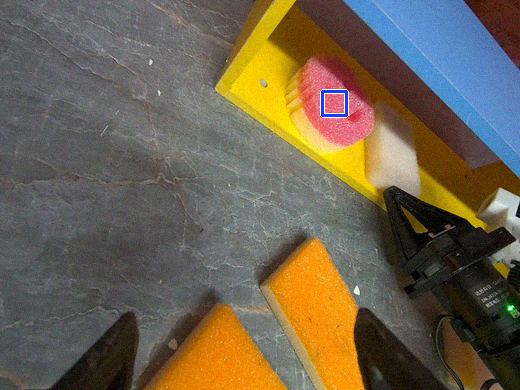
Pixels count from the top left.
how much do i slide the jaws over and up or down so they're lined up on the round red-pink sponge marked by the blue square Right by 3.7 in, up by 0.8 in
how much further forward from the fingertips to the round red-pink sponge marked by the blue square 8.6 in
